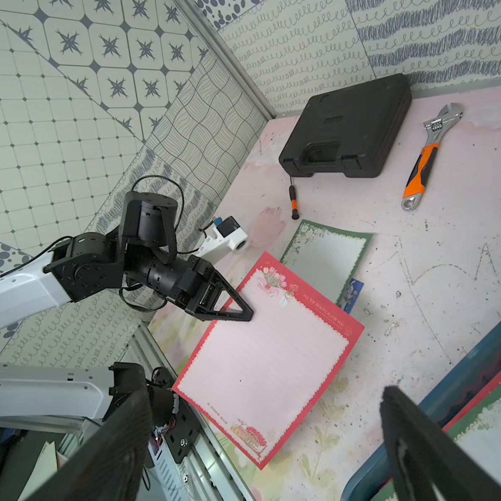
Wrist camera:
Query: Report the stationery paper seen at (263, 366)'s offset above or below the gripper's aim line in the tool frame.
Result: Down: 217 mm.
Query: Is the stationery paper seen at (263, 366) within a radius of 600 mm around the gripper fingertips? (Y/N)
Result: Y.
